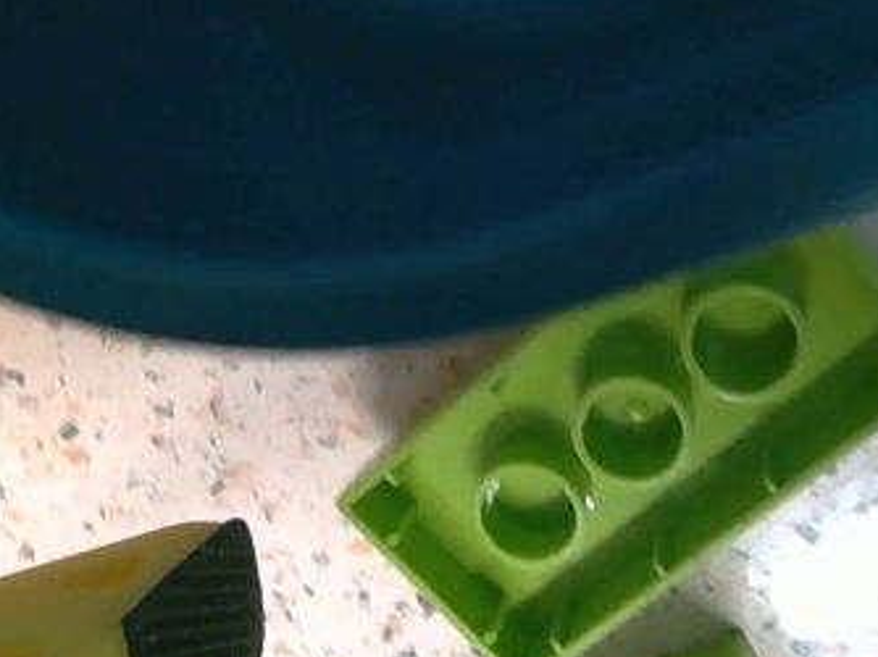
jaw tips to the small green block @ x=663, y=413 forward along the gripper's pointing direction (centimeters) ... 2.4
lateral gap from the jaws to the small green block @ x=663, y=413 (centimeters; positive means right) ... 0.7
